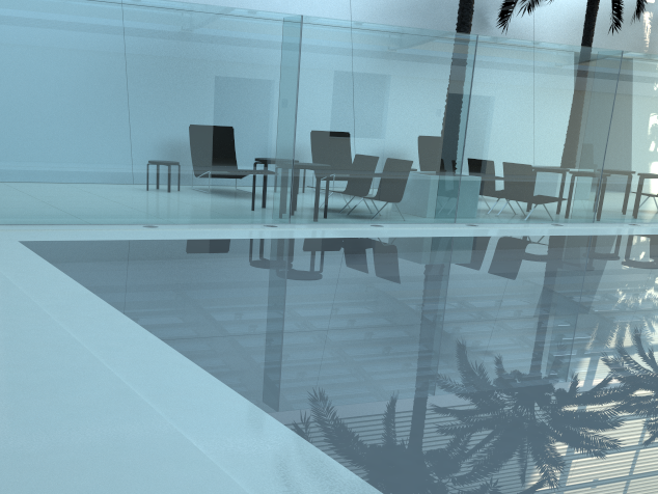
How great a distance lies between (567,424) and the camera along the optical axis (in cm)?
486

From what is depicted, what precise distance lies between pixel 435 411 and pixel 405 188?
8963 mm

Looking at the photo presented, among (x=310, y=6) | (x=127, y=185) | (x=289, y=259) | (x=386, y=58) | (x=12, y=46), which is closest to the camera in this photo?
(x=289, y=259)

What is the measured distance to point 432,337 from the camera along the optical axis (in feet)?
22.0

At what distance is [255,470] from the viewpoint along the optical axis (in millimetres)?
3814

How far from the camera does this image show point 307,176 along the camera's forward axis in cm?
1288

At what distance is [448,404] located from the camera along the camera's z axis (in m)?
5.08

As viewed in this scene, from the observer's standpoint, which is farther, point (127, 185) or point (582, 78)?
point (582, 78)

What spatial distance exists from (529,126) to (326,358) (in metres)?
9.63

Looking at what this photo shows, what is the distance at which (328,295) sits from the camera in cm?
809

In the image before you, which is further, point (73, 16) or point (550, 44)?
point (550, 44)

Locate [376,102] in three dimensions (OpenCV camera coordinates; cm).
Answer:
(63, -194, 1325)

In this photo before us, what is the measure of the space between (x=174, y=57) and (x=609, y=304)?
6157 millimetres

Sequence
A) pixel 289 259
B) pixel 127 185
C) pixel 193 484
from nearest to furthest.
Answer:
pixel 193 484 → pixel 289 259 → pixel 127 185

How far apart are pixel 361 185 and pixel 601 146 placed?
4.50 meters

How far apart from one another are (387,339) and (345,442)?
226cm

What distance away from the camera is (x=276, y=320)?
273 inches

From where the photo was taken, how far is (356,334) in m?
6.64

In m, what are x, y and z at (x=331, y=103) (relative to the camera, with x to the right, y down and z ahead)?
(0.02, -1.88, 12.89)

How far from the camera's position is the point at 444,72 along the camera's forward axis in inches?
541

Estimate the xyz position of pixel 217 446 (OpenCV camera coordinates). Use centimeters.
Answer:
(-51, 91, 406)

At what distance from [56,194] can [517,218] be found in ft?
23.9

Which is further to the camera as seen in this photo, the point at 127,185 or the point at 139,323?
the point at 127,185
